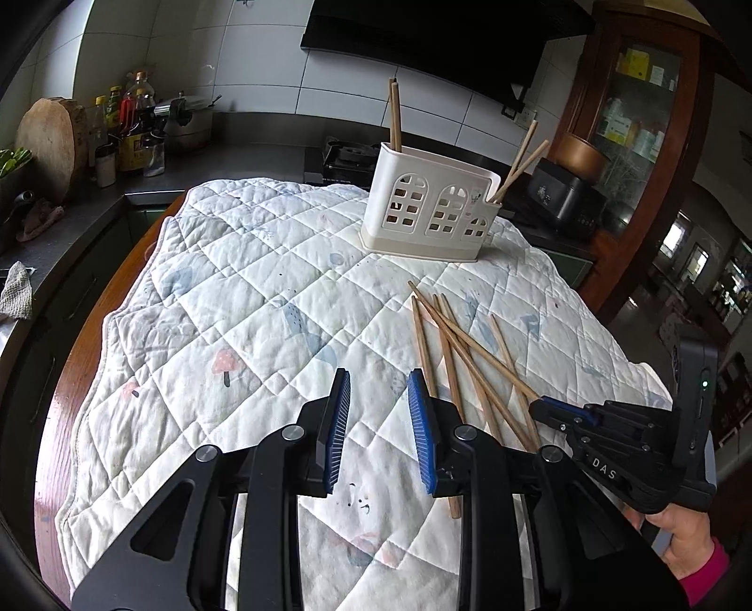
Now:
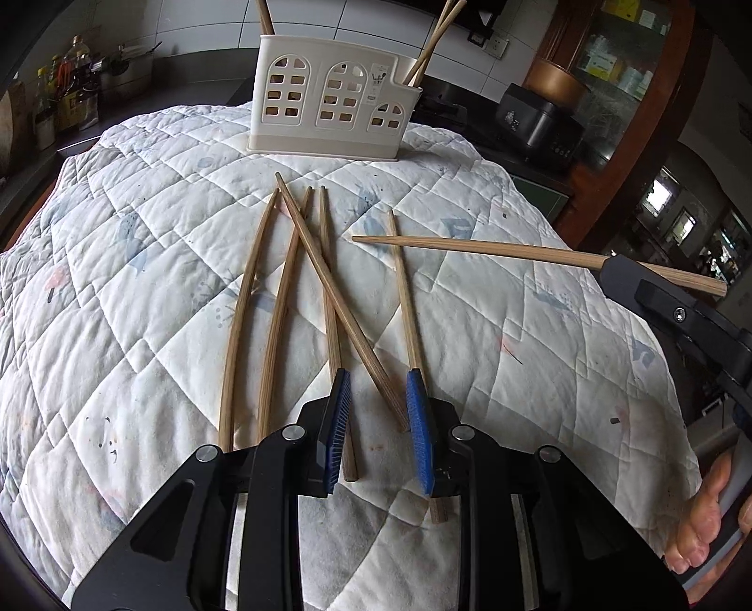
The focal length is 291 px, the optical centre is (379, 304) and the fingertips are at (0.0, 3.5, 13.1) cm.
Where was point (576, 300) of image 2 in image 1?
[608, 368]
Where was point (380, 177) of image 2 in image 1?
[473, 281]
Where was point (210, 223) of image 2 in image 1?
[377, 326]
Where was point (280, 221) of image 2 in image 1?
[426, 326]
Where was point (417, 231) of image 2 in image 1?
[508, 329]
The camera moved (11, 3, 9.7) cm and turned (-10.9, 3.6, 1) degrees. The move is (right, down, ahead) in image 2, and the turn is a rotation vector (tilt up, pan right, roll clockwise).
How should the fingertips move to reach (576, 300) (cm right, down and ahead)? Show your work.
Match in image 1: (608, 368)
Lens distortion: too large to triangulate
Depth by eye ≈ 27.1 cm
Right of the camera ≈ 22.1 cm
Down from the camera ≈ -0.5 cm
Offset = (right, down, depth) − fingertips = (22.1, -0.5, 27.1) − (0.0, 3.5, 13.1) = (22.1, -4.0, 14.0) cm
Between the fingers? no
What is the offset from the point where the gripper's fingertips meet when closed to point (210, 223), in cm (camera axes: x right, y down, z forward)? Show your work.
Match in image 1: (377, 326)
Lens distortion: too large to triangulate
Depth by eye ≈ 19.1 cm
Right of the camera ≈ -13.0 cm
Down from the camera ≈ -6.3 cm
Offset = (right, down, depth) − fingertips = (-13.0, -6.3, 19.1) − (0.0, 3.5, 13.1) = (-13.0, -9.8, 6.0) cm
Between the fingers? no
